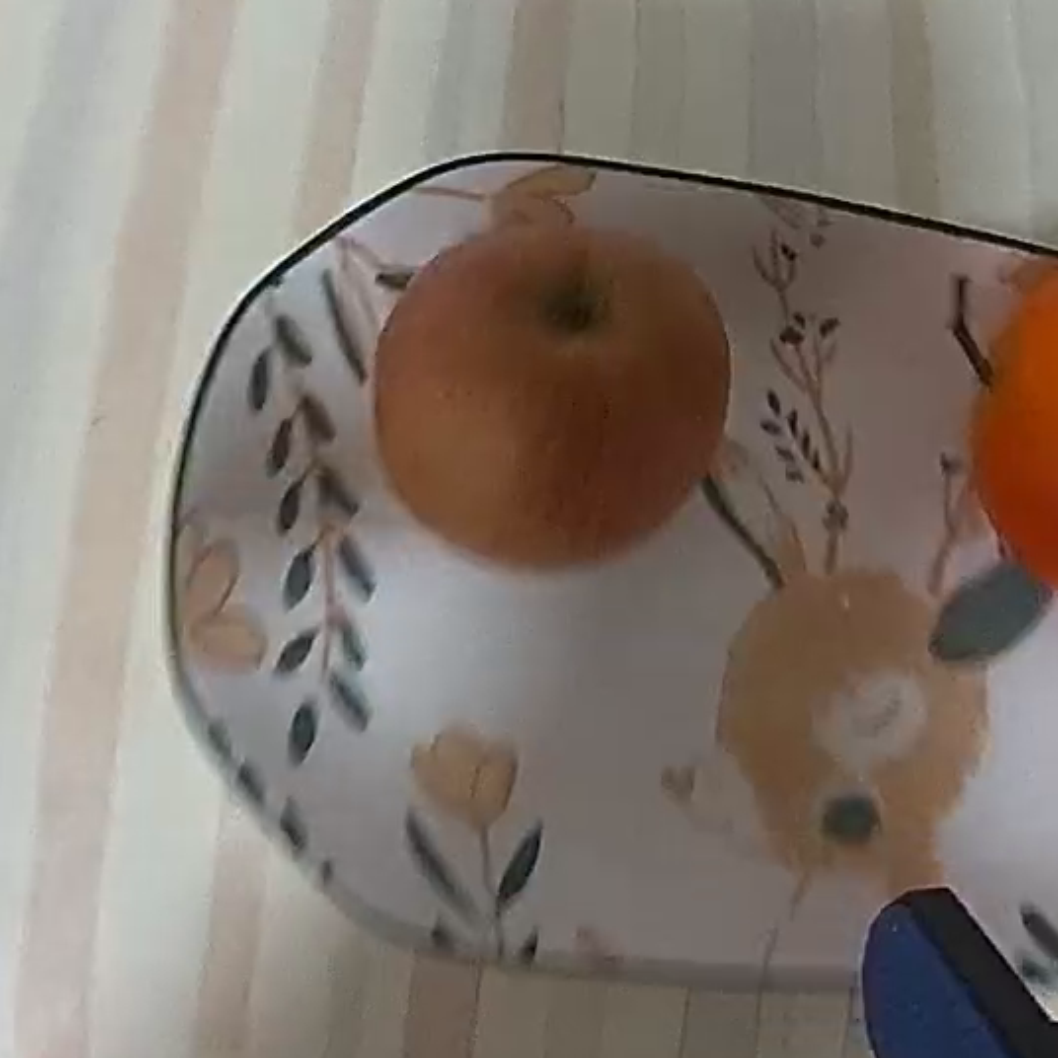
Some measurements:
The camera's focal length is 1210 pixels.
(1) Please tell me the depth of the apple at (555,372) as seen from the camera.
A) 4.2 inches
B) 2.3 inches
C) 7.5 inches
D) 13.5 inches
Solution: C
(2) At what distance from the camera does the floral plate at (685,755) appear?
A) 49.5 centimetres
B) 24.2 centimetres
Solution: B
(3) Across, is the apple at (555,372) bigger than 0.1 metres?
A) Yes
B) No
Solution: B
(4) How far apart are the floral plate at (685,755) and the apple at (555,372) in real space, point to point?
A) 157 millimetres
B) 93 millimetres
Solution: B
